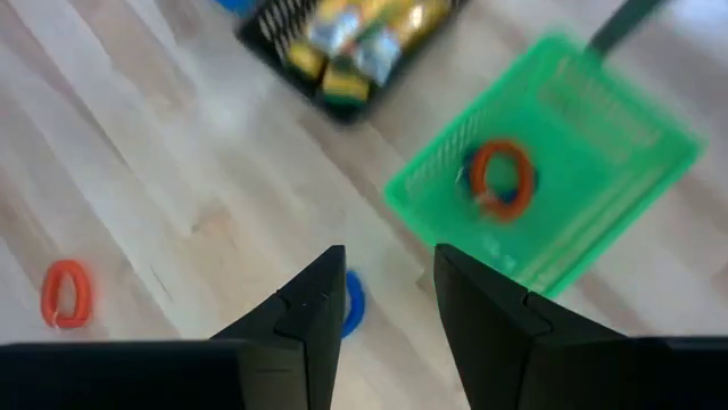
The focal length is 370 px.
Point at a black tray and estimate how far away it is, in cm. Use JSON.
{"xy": [266, 33], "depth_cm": 27.1}
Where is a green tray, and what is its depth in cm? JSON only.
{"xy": [610, 148], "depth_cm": 25.6}
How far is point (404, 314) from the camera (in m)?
0.268
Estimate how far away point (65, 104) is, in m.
0.330
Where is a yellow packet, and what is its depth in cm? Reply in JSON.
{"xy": [375, 55], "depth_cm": 26.3}
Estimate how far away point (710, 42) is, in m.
0.270
